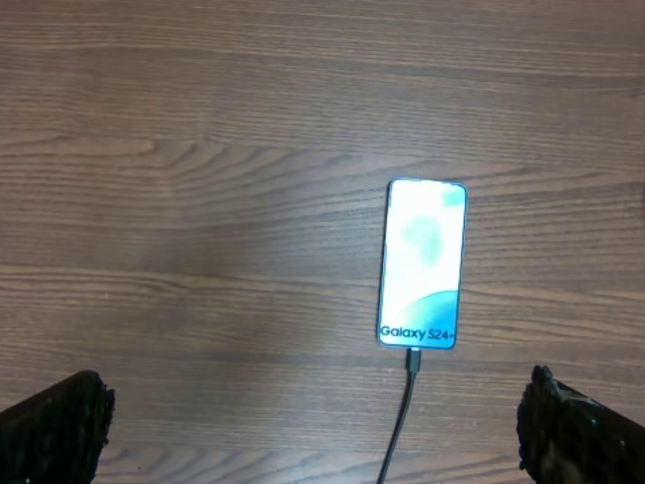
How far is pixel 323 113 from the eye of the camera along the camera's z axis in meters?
0.418

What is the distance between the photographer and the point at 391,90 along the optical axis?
424 mm

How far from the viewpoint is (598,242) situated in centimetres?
43.5

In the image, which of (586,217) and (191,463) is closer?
(191,463)

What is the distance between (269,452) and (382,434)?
0.352 ft

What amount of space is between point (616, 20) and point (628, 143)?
0.127 meters

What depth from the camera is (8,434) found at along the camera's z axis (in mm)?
67

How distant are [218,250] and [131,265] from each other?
81 millimetres

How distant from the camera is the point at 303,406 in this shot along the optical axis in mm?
408

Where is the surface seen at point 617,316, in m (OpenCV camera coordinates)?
(0.296, 0.075, 0.435)

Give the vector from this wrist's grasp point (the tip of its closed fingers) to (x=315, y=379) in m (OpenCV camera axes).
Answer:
(-0.006, 0.095, 0.315)

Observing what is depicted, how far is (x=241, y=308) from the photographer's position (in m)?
0.406

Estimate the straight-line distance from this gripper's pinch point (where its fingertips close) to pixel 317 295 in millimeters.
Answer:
317

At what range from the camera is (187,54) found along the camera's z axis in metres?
0.410

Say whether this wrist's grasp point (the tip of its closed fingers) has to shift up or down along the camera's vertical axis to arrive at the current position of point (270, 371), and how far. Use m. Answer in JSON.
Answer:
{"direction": "down", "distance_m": 0.087}

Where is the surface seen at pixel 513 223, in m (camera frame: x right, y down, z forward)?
(0.188, -0.018, 0.429)

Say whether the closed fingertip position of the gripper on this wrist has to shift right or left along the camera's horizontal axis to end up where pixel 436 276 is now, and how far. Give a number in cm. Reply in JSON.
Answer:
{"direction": "right", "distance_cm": 10.8}

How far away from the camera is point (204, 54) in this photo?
1.348ft

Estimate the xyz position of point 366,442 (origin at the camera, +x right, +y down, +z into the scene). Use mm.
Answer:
(41, 190, 412)

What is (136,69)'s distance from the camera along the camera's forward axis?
15.97 inches

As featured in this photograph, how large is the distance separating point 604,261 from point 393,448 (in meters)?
0.279

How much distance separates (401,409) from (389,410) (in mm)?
12

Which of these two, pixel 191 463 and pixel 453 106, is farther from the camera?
pixel 453 106

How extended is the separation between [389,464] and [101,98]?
17.16 inches

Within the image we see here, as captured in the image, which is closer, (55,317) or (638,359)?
(55,317)
